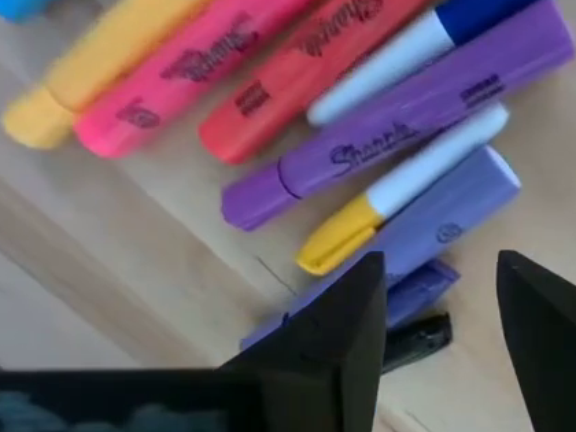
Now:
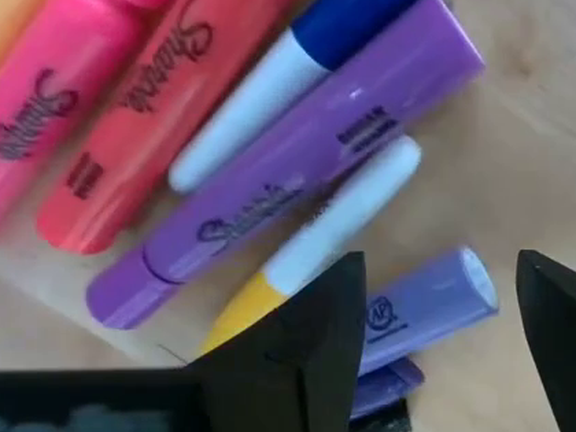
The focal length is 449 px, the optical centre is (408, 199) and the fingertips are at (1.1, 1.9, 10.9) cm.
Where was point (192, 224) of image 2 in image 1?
[327, 148]
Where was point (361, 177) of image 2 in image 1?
[456, 131]
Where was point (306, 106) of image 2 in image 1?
[436, 68]
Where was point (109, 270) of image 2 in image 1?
[245, 179]
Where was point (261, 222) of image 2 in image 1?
[380, 154]
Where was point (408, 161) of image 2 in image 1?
[496, 123]
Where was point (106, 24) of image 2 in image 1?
out of view
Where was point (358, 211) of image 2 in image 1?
[451, 156]
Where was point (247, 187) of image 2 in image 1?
[379, 123]
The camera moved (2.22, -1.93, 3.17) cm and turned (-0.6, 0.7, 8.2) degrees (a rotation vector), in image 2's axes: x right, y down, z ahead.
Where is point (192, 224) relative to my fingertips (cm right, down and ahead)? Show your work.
Match in image 1: (327, 148)
Lens distortion: small
Without the rotation = (327, 148) rotated by (0.6, -0.7, -8.2) degrees = (314, 156)
Parallax in x = 314 - 192 = 122 px
Pixels from centre = 314 - 408 = -94 px
Depth = (focal length * move right - pixels from centre * move ahead) / parallax = (449 * 2.22 - (-94) * 3.17) / 122 = (996.78 - (-297.98)) / 122 = 1294.76 / 122 = 10.6 cm
Right of the camera = (x - centre x) * depth / focal length = (192 - 408) * 10.6 / 449 = -5.1 cm
Down from the camera = (y - centre y) * depth / focal length = (224 - 199) * 10.6 / 449 = 0.6 cm
Offset = (right, down, depth) - fingertips = (-5.1, 0.6, 10.6) - (1.1, 1.9, 10.9) = (-6.2, -1.3, -0.3) cm
Between the fingers? no
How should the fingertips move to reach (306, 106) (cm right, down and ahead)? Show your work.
Match in image 1: (436, 68)
Lens distortion: small
Without the rotation = (436, 68) rotated by (0.6, -0.7, -8.2) degrees = (411, 61)
Parallax in x = 411 - 306 = 105 px
Pixels from centre = 411 - 408 = 3 px
Depth = (focal length * move right - pixels from centre * move ahead) / parallax = (449 * 2.22 - 3 * 3.17) / 105 = (996.78 - 9.51) / 105 = 987.27 / 105 = 9.4 cm
Right of the camera = (x - centre x) * depth / focal length = (306 - 408) * 9.4 / 449 = -2.1 cm
Down from the camera = (y - centre y) * depth / focal length = (106 - 199) * 9.4 / 449 = -1.9 cm
Offset = (right, down, depth) - fingertips = (-2.1, -1.9, 9.4) - (1.1, 1.9, 10.9) = (-3.2, -3.8, -1.5) cm
Between the fingers? no
